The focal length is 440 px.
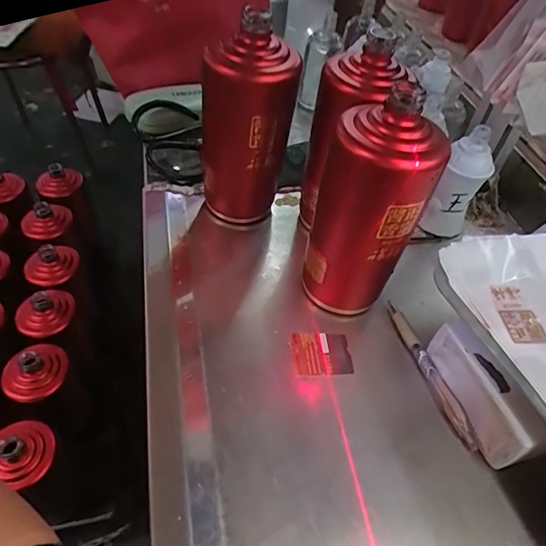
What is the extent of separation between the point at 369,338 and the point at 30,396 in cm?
42.0

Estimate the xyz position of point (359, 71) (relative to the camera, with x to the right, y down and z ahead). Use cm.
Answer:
(7.2, -16.6, 36.1)

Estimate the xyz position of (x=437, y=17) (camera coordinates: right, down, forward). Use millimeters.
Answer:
(345, -536, 916)

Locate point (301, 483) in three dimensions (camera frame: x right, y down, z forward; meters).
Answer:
(0.020, 0.145, 0.303)

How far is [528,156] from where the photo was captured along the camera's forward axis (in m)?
0.55

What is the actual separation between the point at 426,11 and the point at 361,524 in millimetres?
995

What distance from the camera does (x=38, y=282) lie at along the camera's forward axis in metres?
0.66

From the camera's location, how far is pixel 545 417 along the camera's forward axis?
0.28 m

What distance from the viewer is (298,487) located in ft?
0.99

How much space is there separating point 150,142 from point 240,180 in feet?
0.43

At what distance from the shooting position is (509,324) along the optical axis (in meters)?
0.35

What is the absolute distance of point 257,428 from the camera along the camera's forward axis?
12.76 inches

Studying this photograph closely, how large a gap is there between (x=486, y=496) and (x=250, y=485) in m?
0.17

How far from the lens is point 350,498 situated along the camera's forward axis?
294 millimetres

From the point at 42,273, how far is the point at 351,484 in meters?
0.55

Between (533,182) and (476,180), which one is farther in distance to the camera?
(533,182)

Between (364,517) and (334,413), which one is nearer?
(364,517)

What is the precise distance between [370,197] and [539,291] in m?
0.18

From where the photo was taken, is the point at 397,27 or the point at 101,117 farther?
the point at 101,117

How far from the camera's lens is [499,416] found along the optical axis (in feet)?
1.02

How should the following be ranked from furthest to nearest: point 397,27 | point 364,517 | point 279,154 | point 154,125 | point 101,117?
point 101,117 > point 397,27 > point 154,125 > point 279,154 > point 364,517

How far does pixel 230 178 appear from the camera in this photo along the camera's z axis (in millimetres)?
417

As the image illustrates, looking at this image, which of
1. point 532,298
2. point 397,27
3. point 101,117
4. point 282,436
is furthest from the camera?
point 101,117
